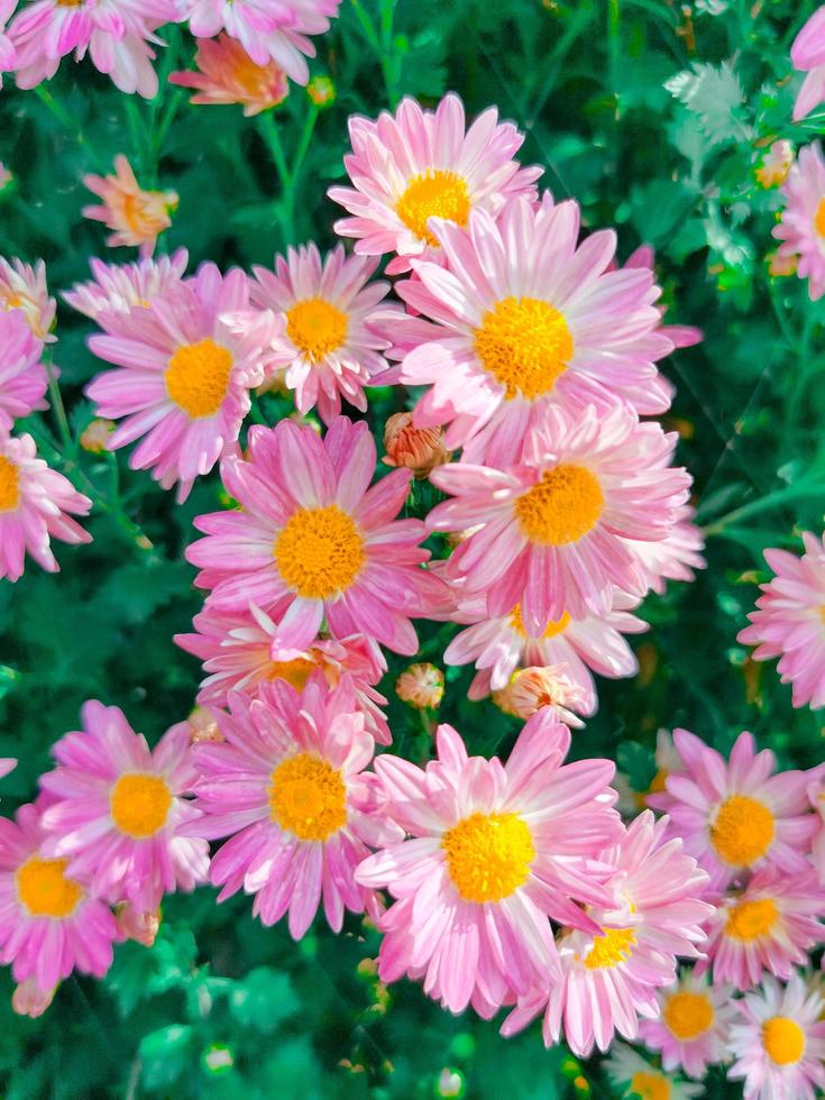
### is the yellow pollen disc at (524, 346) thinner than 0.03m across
yes

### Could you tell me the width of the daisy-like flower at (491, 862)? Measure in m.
0.055

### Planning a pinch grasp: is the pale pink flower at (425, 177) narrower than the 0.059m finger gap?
yes

